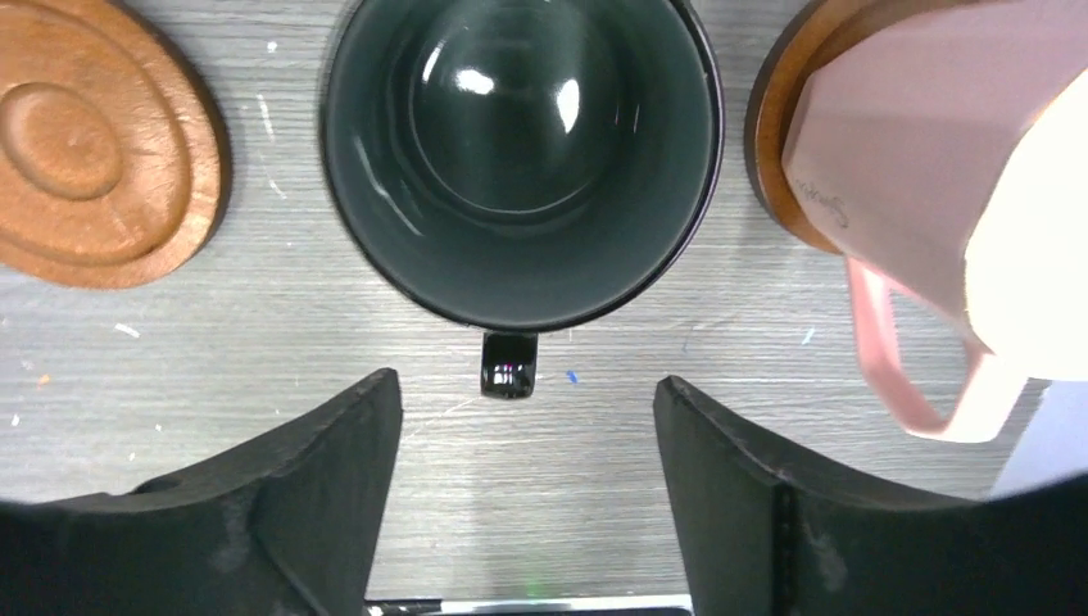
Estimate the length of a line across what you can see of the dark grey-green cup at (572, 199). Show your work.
Actual size ≈ 8.6 cm
Endpoints: (334, 199), (708, 199)
Size in pixels = 708 - 334 = 374 px
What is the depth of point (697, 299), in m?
0.252
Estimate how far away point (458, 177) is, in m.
0.200
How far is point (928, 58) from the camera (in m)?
0.139
